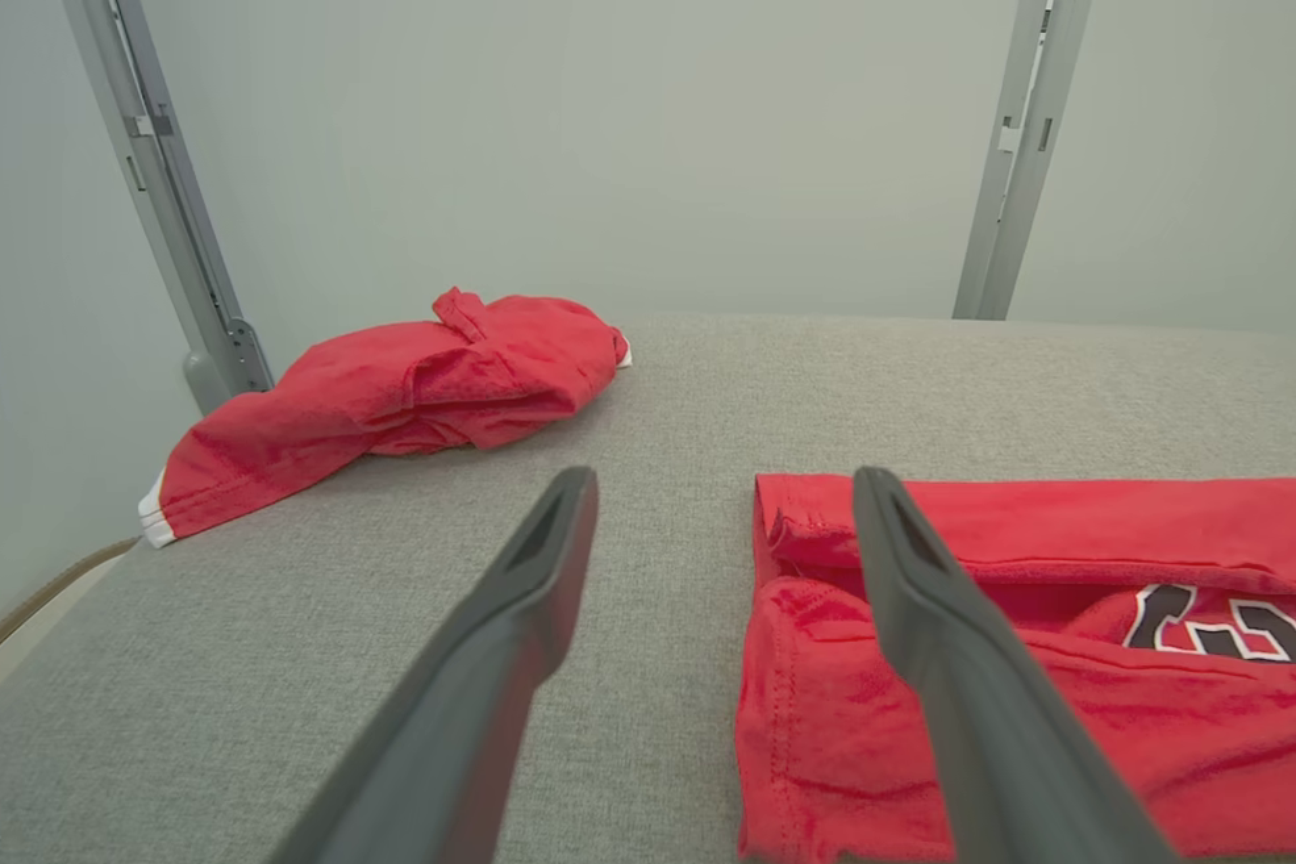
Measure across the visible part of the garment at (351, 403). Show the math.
Physical size ≈ 23.5 cm
Opposite edges: (169, 458), (609, 327)
Size in the image = √((609 - 169)² + (458 - 327)²) = 459 px
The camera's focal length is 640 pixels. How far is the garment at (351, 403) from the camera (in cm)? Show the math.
Depth = focal length × physical size / size in the image = 640 × 23.5 / 459 = 32.8 cm
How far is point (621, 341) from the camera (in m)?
0.437
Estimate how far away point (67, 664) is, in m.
0.249
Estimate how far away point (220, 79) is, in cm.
72.2
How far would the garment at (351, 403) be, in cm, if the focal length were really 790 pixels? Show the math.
Depth = focal length × physical size / size in the image = 790 × 23.5 / 459 = 40.4 cm
